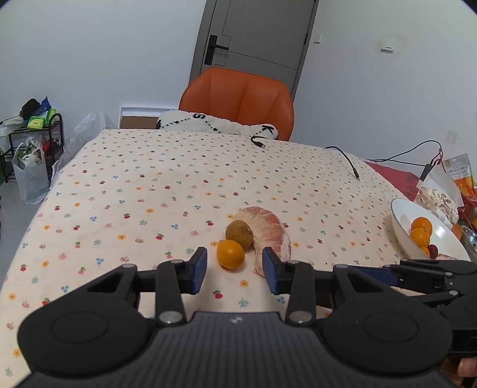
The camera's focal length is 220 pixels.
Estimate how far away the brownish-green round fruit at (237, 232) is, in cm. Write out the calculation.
Actual span ≈ 2.8 cm
Edge pixels: (227, 226), (253, 241)
Apparent span = √((253 - 227)² + (241 - 226)²) = 30 px
Depth = focal length · actual span / apparent span = 220 · 2.8 / 30 = 20.5 cm
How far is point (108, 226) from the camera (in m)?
0.195
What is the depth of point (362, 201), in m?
0.372
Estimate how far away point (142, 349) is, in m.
0.045
